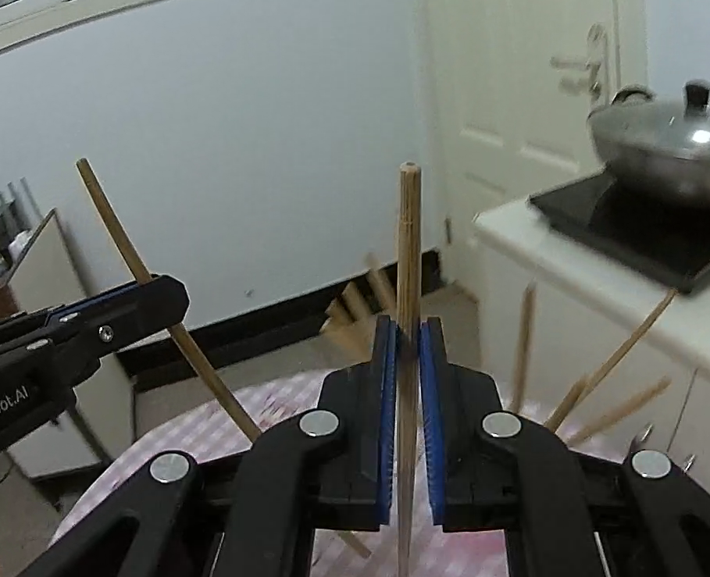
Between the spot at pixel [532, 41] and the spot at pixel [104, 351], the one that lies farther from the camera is the spot at pixel [532, 41].
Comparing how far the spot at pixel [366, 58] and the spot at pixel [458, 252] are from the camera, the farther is the spot at pixel [458, 252].
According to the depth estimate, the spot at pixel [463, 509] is 7.1 cm from the camera.
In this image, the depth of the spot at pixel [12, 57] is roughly 111.9 cm.
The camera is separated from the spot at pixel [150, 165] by 143.9 cm.
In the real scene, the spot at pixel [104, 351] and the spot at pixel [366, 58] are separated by 158.7 cm, point to point.
